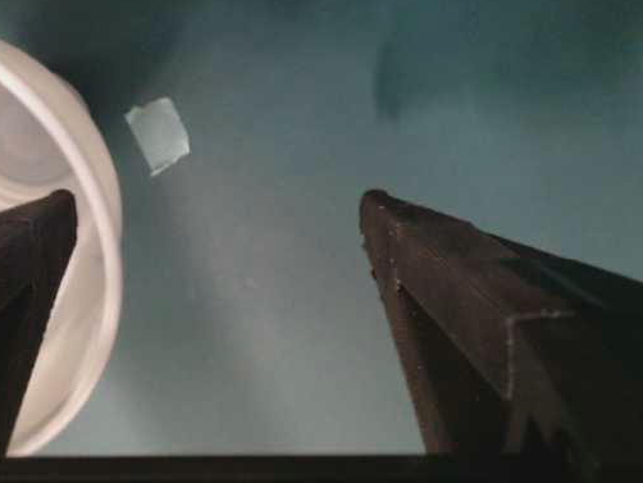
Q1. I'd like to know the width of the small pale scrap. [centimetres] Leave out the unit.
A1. 1.3

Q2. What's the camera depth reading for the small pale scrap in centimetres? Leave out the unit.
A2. 19.2

